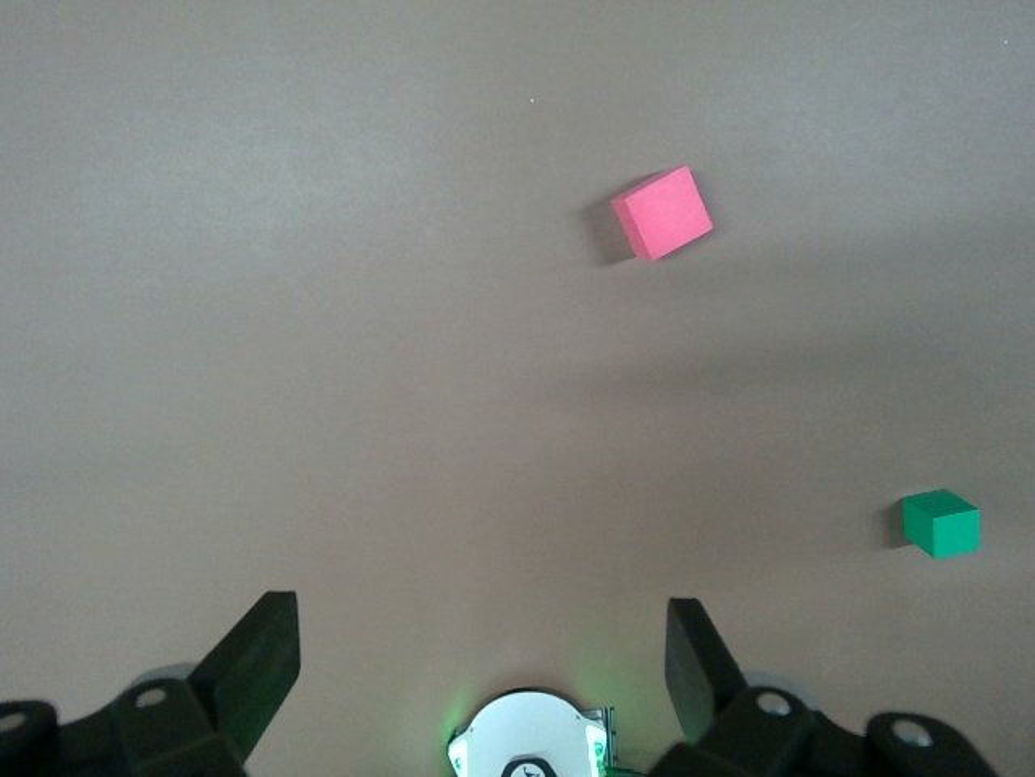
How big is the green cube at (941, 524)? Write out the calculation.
Actual size ~ 7.1 cm
Edges: (938, 491), (945, 557)
Size in pixels = sqrt((945 - 938)**2 + (557 - 491)**2) = 66 px
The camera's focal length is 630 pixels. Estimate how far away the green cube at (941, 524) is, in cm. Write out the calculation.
Distance = focal length * actual size / size in pixels = 630 * 7.1 / 66 = 67.8 cm
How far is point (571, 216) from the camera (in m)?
0.59
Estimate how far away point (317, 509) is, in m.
0.66
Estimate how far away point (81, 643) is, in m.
0.69
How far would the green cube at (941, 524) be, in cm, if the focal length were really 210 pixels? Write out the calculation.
Distance = focal length * actual size / size in pixels = 210 * 7.1 / 66 = 22.6 cm
